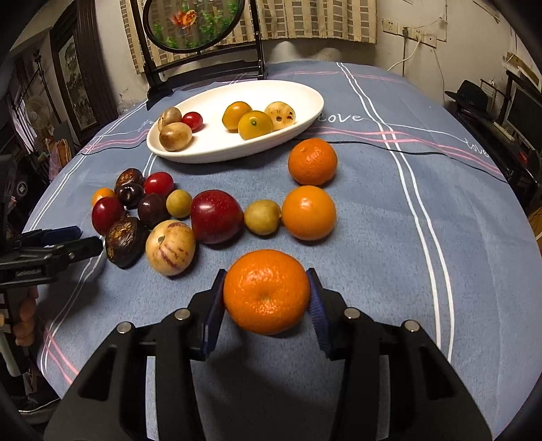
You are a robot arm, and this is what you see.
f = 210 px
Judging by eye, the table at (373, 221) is 15.0 centimeters from the camera.
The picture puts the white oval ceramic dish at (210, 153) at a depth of 18.3 centimeters.
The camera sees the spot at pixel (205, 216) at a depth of 13.4 centimeters.
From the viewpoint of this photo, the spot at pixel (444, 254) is 11.8 centimeters away.
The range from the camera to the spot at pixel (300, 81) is 38.7 centimeters.
